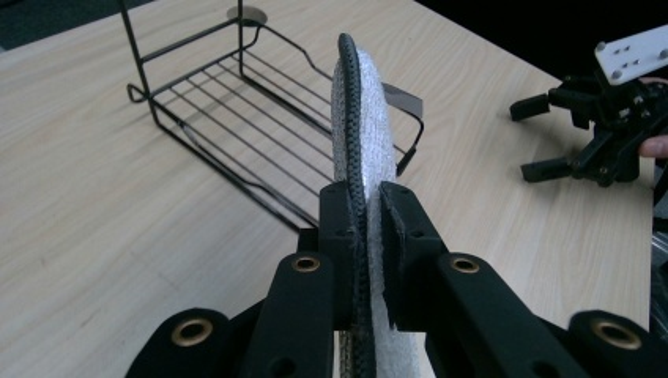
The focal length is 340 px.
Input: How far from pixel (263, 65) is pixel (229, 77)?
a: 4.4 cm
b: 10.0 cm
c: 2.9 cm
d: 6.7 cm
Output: a
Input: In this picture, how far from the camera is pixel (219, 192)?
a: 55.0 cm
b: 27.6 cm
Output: b
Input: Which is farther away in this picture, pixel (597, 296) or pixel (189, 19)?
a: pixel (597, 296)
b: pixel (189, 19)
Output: b
